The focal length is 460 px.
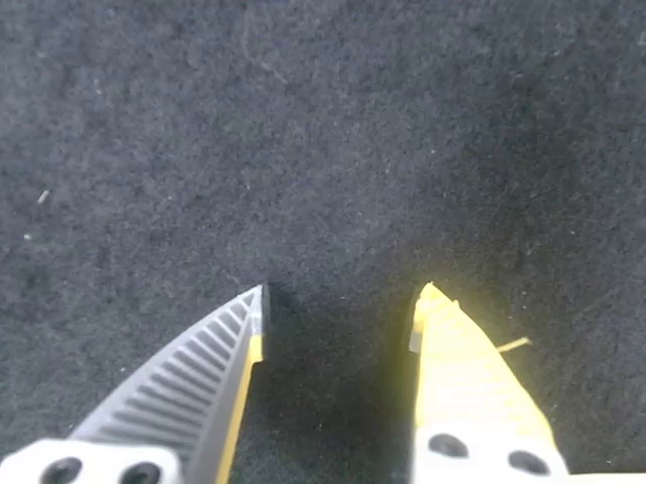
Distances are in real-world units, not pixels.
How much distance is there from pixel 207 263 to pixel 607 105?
0.116m

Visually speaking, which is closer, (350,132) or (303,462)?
(350,132)

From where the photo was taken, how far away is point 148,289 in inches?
4.85

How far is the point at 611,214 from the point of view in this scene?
0.431 ft

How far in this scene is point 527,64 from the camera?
119 mm

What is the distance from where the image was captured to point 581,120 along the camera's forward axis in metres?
0.124

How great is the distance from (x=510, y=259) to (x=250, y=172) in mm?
77

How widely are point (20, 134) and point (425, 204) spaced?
0.340 feet

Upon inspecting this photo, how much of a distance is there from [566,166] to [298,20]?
82 mm

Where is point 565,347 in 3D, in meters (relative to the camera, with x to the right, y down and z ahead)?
(0.076, 0.034, 0.139)

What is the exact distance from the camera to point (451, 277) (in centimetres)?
13.0

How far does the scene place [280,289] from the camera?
0.126m

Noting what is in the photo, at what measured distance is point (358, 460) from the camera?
0.141 m

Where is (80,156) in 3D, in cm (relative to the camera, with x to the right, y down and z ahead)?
(-5.7, -2.0, 11.4)

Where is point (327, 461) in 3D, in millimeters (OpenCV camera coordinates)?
(5, 68, 140)

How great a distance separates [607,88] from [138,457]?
0.139 m

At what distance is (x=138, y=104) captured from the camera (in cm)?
11.3

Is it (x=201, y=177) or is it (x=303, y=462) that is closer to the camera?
(x=201, y=177)

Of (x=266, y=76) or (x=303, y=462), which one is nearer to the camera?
(x=266, y=76)

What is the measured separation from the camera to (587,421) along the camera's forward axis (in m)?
0.146
